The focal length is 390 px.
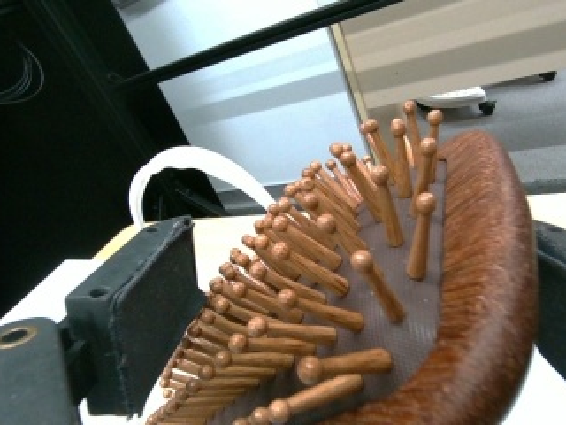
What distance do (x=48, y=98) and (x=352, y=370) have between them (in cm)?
148.0

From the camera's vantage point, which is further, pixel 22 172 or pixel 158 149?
pixel 158 149

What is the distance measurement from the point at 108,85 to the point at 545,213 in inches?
52.75

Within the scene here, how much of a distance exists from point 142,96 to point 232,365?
1.405 metres

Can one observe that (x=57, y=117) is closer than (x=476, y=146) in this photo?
No

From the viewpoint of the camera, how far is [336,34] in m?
1.188

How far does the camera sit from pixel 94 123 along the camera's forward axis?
1360 millimetres

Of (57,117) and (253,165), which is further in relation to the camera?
(253,165)

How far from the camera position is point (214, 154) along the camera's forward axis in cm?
15.1

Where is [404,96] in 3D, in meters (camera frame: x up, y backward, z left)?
(0.387, -1.252, -0.405)

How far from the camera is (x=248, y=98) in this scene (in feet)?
4.746

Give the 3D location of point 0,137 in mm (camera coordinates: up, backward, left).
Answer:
(222, -1193, 829)

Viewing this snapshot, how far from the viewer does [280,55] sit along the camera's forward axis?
1.297 meters

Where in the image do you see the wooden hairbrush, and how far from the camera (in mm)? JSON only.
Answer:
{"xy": [398, 300], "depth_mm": 57}

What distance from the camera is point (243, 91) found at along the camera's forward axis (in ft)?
4.719

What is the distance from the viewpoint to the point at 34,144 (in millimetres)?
1254

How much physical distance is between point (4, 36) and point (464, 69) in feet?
4.510

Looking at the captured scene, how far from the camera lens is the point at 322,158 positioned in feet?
4.907
